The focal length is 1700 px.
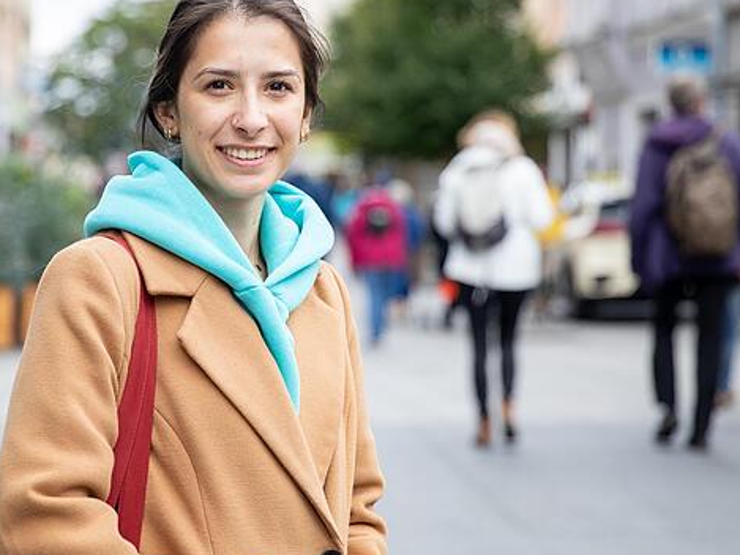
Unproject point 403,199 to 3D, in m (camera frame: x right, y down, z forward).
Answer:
(0.45, -1.05, 23.02)

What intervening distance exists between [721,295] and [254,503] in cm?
750

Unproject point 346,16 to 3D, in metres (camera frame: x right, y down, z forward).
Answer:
(-0.83, -9.09, 59.38)

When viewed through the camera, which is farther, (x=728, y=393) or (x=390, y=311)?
(x=390, y=311)

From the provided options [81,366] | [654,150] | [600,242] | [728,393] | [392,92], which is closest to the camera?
[81,366]

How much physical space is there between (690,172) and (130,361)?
294 inches

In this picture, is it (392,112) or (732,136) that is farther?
(392,112)

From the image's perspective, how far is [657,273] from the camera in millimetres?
9355

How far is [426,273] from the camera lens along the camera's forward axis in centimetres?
3377

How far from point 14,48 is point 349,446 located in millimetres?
74330

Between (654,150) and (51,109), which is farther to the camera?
(51,109)

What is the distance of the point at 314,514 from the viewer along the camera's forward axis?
2.26m

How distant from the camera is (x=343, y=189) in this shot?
106 feet

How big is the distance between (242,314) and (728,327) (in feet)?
27.5

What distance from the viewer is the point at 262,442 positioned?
7.29 feet

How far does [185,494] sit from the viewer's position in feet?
7.24

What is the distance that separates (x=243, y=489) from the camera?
2.22 metres

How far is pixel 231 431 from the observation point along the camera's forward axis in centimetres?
221

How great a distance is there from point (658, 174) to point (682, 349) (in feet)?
23.8

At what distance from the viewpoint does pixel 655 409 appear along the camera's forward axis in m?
11.5

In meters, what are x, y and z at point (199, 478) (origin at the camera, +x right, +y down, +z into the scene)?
(-0.22, 0.26, 2.20)

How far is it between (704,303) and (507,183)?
1.30 meters

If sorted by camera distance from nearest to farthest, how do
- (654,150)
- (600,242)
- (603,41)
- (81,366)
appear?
(81,366), (654,150), (600,242), (603,41)
